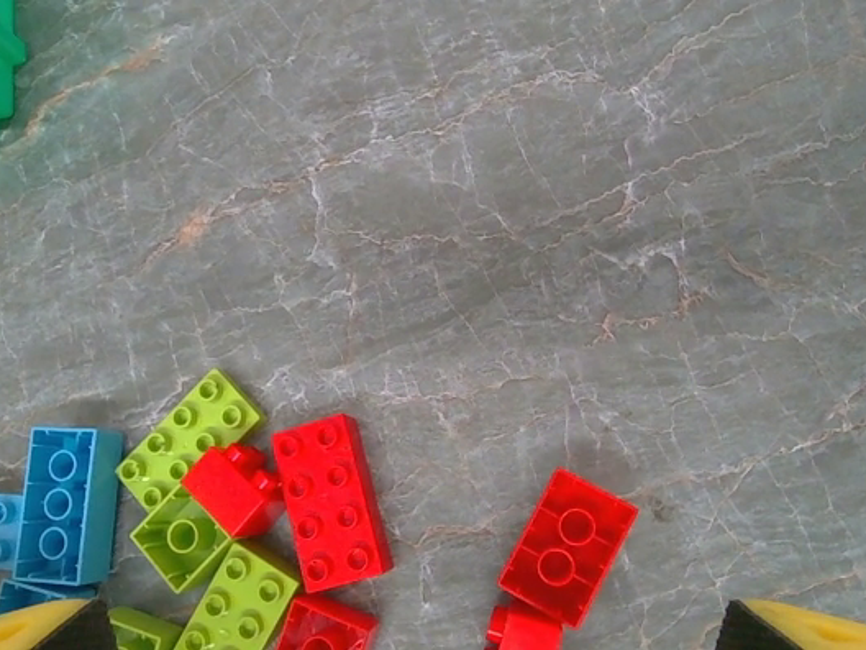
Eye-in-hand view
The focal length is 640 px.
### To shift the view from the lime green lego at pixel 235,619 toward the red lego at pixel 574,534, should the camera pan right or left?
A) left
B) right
B

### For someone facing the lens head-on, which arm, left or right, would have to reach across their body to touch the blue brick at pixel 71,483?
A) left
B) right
A

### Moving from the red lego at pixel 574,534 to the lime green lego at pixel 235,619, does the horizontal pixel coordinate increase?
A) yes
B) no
B

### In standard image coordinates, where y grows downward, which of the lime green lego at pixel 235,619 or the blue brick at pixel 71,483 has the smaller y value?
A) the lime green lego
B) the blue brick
B

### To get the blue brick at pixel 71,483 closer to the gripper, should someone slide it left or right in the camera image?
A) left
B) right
B

